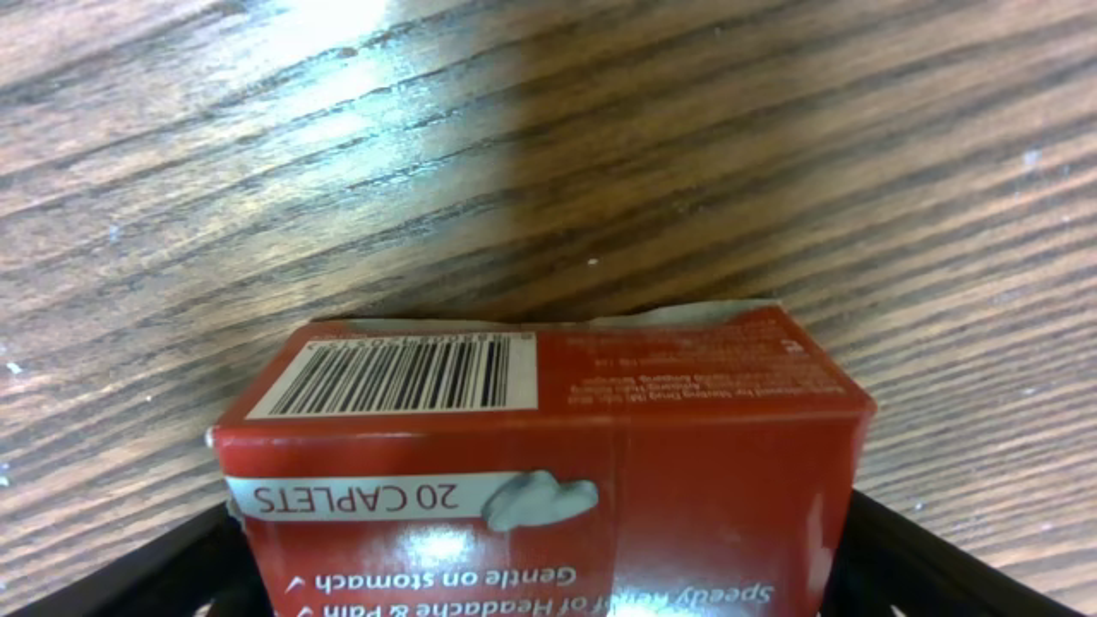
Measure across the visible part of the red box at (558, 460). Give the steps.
Real span ≈ 6.8 cm
Edge pixels: (220, 460), (856, 460)
Span in the image = 856 - 220 = 636 px
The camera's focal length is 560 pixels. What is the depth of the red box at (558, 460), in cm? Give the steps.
Depth = focal length · real span / span in the image = 560 · 6.8 / 636 = 6.0 cm
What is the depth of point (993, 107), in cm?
7.3
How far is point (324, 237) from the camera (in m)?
0.08
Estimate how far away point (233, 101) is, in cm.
7.0
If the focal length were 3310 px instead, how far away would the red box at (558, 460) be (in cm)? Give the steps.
Depth = focal length · real span / span in the image = 3310 · 6.8 / 636 = 35.4 cm
